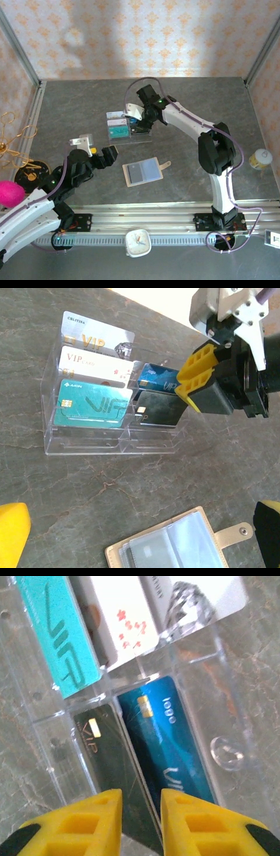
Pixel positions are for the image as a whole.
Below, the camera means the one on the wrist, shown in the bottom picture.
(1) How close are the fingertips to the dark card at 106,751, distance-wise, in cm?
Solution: 4.1 cm.
